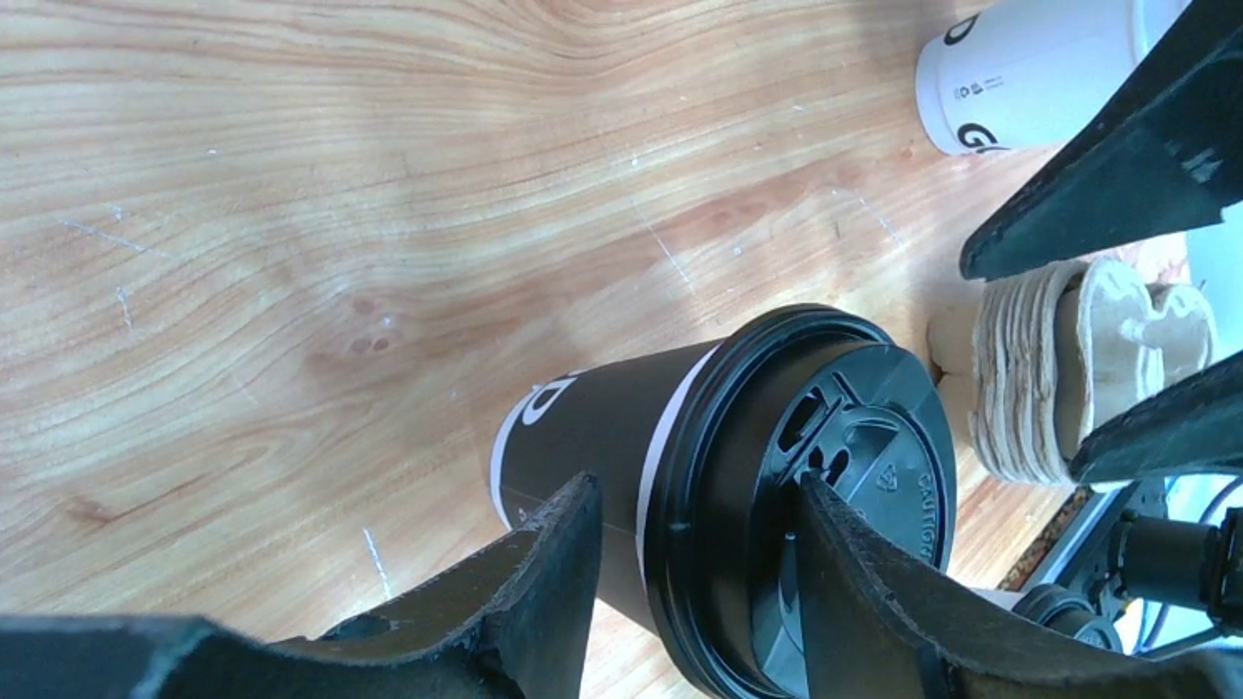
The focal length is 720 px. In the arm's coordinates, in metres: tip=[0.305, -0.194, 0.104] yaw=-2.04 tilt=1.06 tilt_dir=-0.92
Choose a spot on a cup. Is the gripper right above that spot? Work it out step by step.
Cup: pixel (698, 425)
Going straight down, the gripper lands at: (696, 490)
Offset right in the image ≈ -0.009 m
Offset up in the image ≈ 0.013 m
Image right, in the arm's axes = (cos(yaw), sin(yaw)) = (cos(-2.04), sin(-2.04)) = (-0.452, -0.892)
Image up, in the arm's axes = (-sin(yaw), cos(yaw)) = (0.892, -0.452)
Move = offset right * image right + offset up * image up = -0.009 * (-0.452, -0.892) + 0.013 * (0.892, -0.452) = (0.016, 0.002) m
Target = tip + move = (0.305, -0.194) + (0.016, 0.002) = (0.321, -0.192) m
Distance to move = sqrt(0.016^2 + 0.002^2) = 0.016 m
Lined up (within 0.02 m)? 0.016 < 0.02, so yes
